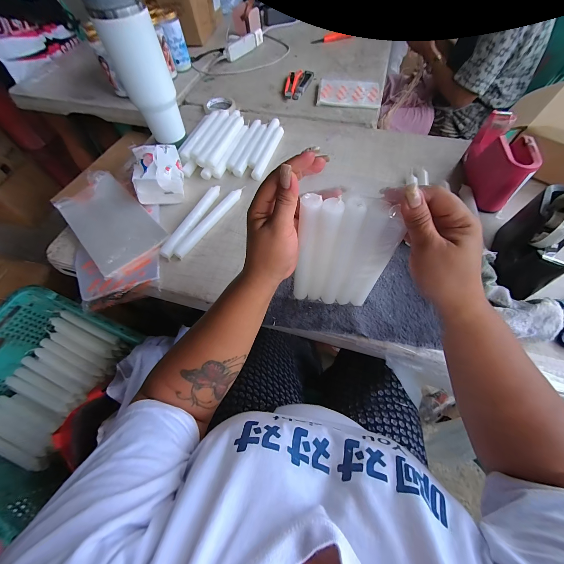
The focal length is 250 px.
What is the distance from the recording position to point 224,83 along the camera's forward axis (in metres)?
0.806

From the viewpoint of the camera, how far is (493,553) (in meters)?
0.175

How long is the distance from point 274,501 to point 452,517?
14.5cm

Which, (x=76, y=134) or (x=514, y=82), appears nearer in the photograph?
(x=514, y=82)

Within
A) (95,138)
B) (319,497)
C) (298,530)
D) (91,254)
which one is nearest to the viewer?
(298,530)

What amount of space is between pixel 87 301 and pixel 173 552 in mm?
441

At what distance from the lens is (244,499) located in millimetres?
182

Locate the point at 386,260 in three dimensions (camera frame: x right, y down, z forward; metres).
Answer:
(0.124, -0.026, 0.294)

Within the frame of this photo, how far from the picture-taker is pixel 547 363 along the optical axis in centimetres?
35.5

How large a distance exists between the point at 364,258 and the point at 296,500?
0.792ft

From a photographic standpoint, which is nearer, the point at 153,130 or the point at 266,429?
the point at 266,429

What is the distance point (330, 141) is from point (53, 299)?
813mm

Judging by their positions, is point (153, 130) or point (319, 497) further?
point (153, 130)

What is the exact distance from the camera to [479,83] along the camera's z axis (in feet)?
2.739

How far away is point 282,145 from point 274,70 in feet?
1.293

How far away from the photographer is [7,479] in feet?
1.602

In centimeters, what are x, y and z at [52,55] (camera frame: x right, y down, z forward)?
(-87.0, -86.1, 93.6)

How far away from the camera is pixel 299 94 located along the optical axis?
0.748m

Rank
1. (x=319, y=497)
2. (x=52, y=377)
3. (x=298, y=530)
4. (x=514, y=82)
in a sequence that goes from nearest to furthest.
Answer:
1. (x=298, y=530)
2. (x=319, y=497)
3. (x=52, y=377)
4. (x=514, y=82)

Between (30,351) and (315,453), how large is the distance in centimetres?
80.6

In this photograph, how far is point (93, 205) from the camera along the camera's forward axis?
0.513 m

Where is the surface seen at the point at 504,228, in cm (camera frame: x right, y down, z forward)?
(41.7, -10.1, 46.2)

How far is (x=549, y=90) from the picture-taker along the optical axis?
0.541m
